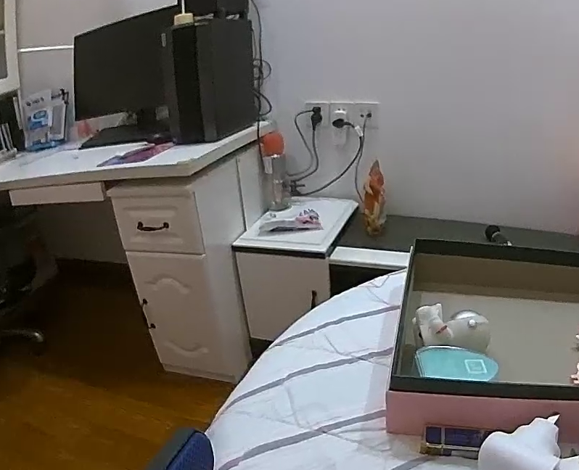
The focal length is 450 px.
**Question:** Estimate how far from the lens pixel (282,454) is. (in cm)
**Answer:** About 30 cm.

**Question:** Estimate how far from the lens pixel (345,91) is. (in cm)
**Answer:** About 142 cm.

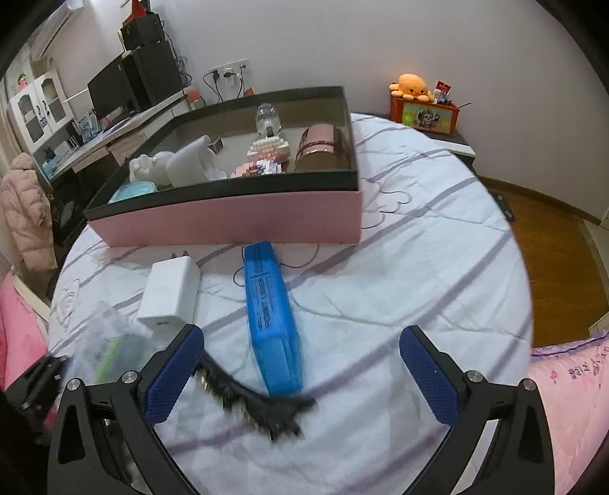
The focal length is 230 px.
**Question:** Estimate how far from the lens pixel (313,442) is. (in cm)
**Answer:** About 9 cm.

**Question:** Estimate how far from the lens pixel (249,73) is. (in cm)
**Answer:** About 95 cm.

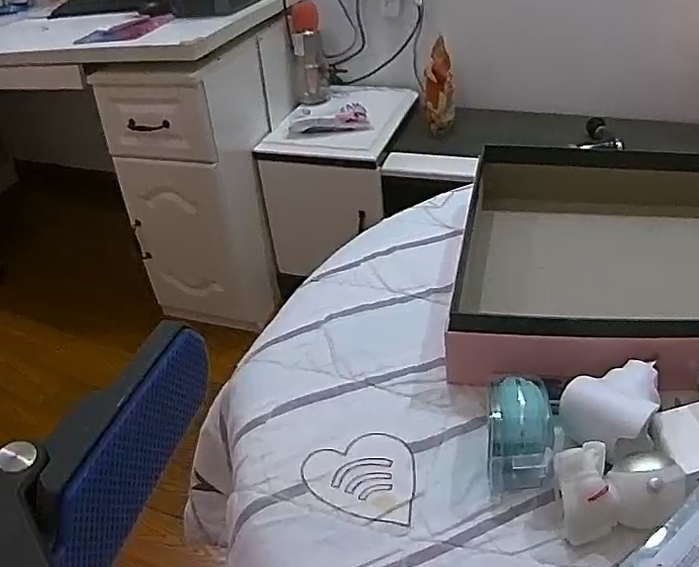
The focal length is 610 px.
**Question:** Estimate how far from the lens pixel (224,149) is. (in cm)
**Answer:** About 125 cm.

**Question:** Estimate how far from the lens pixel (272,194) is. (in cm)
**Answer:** About 141 cm.

